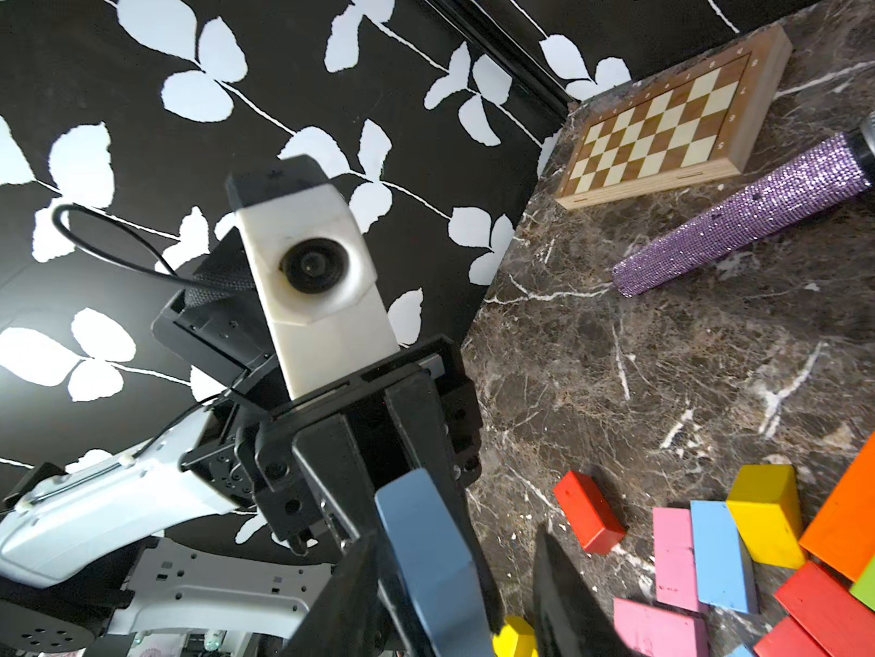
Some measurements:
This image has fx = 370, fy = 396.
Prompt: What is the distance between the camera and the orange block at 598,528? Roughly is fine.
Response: 0.31 metres.

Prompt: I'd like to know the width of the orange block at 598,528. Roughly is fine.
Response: 0.04 metres.

